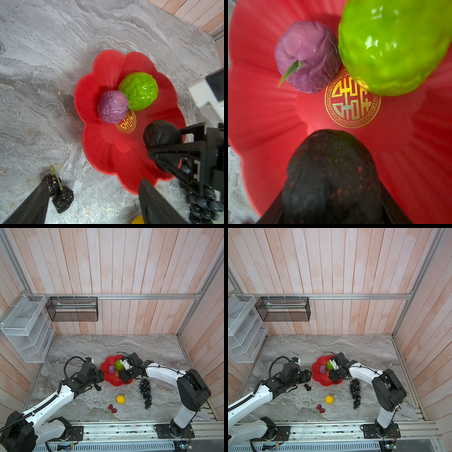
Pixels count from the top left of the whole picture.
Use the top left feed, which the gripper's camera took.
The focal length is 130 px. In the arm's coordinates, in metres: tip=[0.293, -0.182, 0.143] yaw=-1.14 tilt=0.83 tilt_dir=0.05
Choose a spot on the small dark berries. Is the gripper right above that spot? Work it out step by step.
Small dark berries: pixel (62, 197)
Going straight down, the gripper lands at: (62, 170)
Gap right in the picture ≈ -0.001 m
Gap up in the picture ≈ -0.034 m
Picture right, in the arm's axes = (cos(yaw), sin(yaw)) = (cos(-1.14), sin(-1.14)) = (0.418, -0.909)
Picture up, in the arm's axes = (-sin(yaw), cos(yaw)) = (0.909, 0.418)
Move = gap right · picture right + gap up · picture up = -0.001 · (0.418, -0.909) + (-0.034) · (0.909, 0.418) = (-0.031, -0.013) m
Target = tip + move = (0.293, -0.182) + (-0.031, -0.013) = (0.262, -0.195) m
Length of the move = √((-0.031)² + (-0.013)²) = 0.034 m
Lined up (within 0.02 m)? 0.034 ≥ 0.02, so no
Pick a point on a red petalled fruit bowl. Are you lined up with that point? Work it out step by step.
Red petalled fruit bowl: pixel (104, 151)
Going straight down, the gripper lands at: (62, 170)
Gap right in the picture ≈ 0.070 m
Gap up in the picture ≈ 0.028 m
Picture right, in the arm's axes = (cos(yaw), sin(yaw)) = (cos(-1.14), sin(-1.14)) = (0.418, -0.909)
Picture up, in the arm's axes = (-sin(yaw), cos(yaw)) = (0.909, 0.418)
Move = gap right · picture right + gap up · picture up = 0.070 · (0.418, -0.909) + 0.028 · (0.909, 0.418) = (0.055, -0.052) m
Target = tip + move = (0.293, -0.182) + (0.055, -0.052) = (0.348, -0.234) m
Length of the move = √(0.055² + (-0.052)²) = 0.076 m
Lined up (within 0.02 m)? 0.076 ≥ 0.02, so no
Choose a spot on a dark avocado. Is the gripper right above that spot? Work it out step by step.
Dark avocado: pixel (161, 134)
Going straight down, the gripper lands at: (62, 170)
Gap right in the picture ≈ 0.142 m
Gap up in the picture ≈ 0.053 m
Picture right, in the arm's axes = (cos(yaw), sin(yaw)) = (cos(-1.14), sin(-1.14)) = (0.418, -0.909)
Picture up, in the arm's axes = (-sin(yaw), cos(yaw)) = (0.909, 0.418)
Move = gap right · picture right + gap up · picture up = 0.142 · (0.418, -0.909) + 0.053 · (0.909, 0.418) = (0.108, -0.107) m
Target = tip + move = (0.293, -0.182) + (0.108, -0.107) = (0.401, -0.289) m
Length of the move = √(0.108² + (-0.107)²) = 0.152 m
Lined up (within 0.02 m)? 0.152 ≥ 0.02, so no
